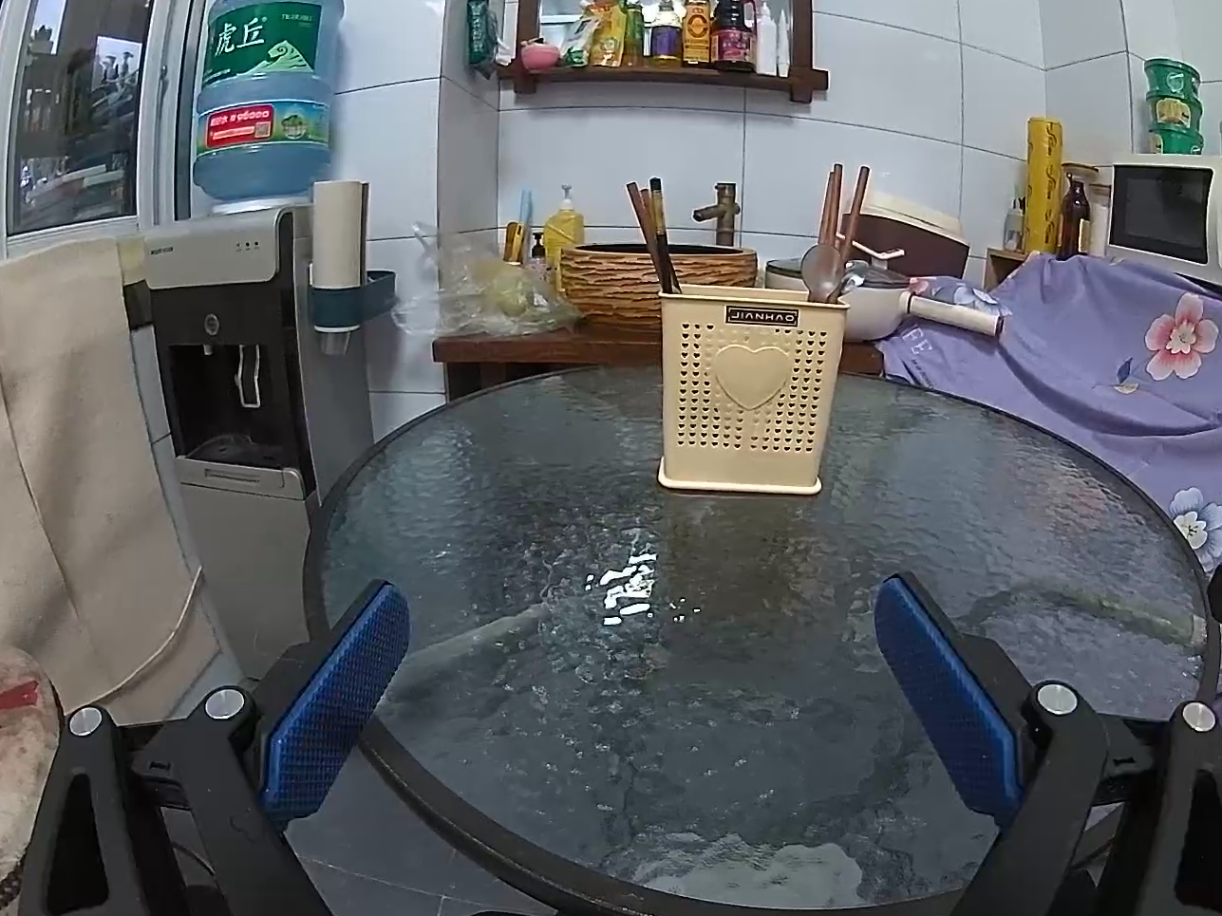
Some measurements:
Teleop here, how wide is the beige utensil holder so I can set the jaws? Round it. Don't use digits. Thirteen centimetres
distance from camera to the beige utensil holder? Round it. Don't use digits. Forty-three centimetres
